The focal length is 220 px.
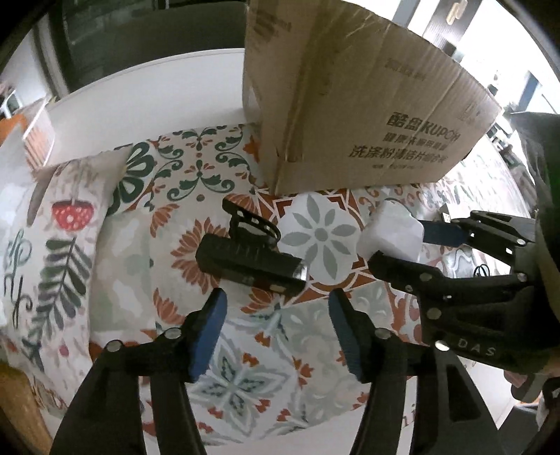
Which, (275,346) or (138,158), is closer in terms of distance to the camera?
(275,346)

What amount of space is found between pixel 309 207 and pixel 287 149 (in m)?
0.068

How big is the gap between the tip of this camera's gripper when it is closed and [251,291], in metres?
0.026

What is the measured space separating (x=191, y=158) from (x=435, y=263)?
27.0cm

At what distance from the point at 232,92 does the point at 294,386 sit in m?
0.330

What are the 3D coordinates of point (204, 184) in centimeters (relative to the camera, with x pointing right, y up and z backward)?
(-6.3, 4.6, -17.5)

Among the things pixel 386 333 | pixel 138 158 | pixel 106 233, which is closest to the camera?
pixel 386 333

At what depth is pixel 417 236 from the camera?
0.131 metres

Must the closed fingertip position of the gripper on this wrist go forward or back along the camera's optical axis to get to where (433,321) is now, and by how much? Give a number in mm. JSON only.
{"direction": "back", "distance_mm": 60}

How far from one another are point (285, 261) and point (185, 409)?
100 mm

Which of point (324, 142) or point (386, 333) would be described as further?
point (324, 142)

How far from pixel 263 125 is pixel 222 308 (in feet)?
0.424

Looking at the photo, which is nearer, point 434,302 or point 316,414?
point 434,302

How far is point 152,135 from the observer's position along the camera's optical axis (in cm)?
19.1

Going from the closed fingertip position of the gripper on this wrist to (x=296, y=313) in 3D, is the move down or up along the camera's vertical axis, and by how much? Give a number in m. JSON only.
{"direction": "down", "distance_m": 0.019}

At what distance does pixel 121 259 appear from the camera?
0.139 meters

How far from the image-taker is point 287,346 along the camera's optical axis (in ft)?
0.450

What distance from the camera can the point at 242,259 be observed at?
126 millimetres

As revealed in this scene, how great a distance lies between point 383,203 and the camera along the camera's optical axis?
14.2 cm

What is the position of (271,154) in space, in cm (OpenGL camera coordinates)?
(-0.4, 5.9, -14.3)

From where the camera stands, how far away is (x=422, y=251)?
0.608 feet

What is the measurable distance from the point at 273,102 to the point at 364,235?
0.342ft

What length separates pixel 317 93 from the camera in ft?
0.285

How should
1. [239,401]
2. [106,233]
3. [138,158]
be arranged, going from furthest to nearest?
[138,158] → [106,233] → [239,401]

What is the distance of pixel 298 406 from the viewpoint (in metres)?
0.120

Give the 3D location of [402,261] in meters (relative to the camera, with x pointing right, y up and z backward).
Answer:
(0.077, -0.014, -0.117)

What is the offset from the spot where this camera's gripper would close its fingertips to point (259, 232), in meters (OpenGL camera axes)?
(-0.012, 0.038, -0.013)
